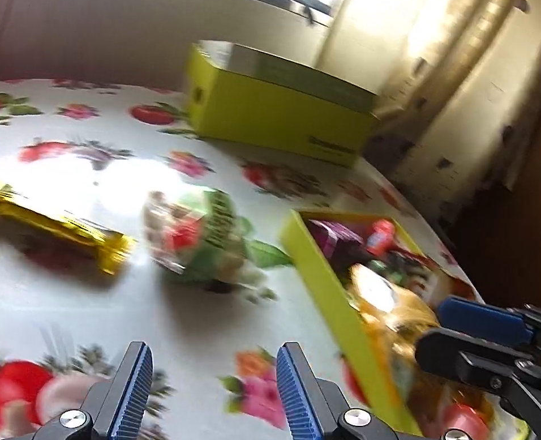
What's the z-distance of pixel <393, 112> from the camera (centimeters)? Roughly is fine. 72 centimeters.
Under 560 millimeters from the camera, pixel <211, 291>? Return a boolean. True
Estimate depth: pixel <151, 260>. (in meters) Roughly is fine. 0.24 meters.
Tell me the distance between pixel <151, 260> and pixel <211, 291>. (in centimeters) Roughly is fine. 5 centimeters.
